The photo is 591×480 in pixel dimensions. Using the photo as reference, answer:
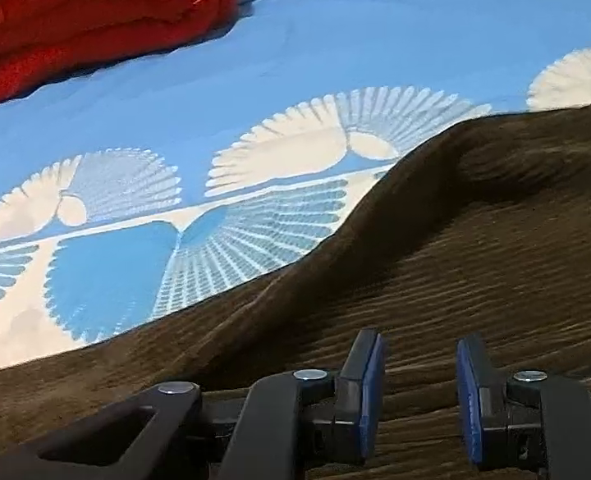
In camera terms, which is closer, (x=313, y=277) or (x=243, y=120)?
(x=313, y=277)

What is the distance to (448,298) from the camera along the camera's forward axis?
1.145 feet

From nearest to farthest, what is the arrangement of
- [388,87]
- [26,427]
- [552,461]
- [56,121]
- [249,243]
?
[552,461] < [26,427] < [249,243] < [388,87] < [56,121]

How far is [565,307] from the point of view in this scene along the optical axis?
31.6 centimetres

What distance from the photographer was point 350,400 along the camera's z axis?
98 millimetres

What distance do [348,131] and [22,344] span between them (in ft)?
1.095

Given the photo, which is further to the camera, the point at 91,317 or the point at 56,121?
the point at 56,121

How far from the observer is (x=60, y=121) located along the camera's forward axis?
2.541 ft

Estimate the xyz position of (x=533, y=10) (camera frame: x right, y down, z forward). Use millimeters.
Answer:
(287, -286, 679)

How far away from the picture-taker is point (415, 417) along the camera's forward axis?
28.7cm

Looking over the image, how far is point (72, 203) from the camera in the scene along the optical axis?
1.927ft

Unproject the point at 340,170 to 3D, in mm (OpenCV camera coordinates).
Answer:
(36, -57, 500)

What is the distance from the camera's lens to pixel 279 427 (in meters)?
0.083

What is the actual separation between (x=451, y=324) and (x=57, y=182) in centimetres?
47.4

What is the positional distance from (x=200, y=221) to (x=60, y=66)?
55.5 cm

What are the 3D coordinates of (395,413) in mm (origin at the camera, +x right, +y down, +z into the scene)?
(47, 86, 293)

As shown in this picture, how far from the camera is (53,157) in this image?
0.689 metres

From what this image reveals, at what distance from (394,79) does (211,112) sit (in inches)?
7.94

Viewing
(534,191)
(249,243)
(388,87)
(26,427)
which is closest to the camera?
(26,427)

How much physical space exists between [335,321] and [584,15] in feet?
1.731

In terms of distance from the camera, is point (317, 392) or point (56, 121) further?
point (56, 121)

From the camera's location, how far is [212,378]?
0.337m

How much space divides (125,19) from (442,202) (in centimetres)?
64.2
